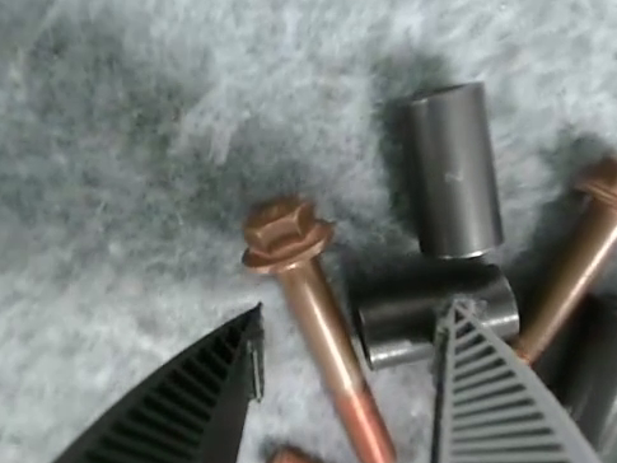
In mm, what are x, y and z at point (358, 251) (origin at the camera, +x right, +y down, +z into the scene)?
(10, 4, 111)

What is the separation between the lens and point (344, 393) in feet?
0.383

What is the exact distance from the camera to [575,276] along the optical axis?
0.110 m

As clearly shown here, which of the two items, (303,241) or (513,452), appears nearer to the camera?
(513,452)

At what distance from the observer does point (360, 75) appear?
0.099 meters

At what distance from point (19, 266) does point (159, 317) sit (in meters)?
0.029

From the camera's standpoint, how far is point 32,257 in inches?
4.28

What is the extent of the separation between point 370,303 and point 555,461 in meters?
0.044

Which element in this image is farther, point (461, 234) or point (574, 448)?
point (461, 234)

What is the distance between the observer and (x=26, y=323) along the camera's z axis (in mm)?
114

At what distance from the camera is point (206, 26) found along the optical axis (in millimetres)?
96

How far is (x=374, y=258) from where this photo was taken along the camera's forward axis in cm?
11.1

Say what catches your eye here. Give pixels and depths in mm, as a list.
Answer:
- loose bolt (323,345): 113 mm

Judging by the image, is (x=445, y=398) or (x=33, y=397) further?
(x=33, y=397)

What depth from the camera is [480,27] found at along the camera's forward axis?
0.097 m

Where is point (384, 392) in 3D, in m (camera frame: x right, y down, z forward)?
(0.016, 0.034, 0.122)

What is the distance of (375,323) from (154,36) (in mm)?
66
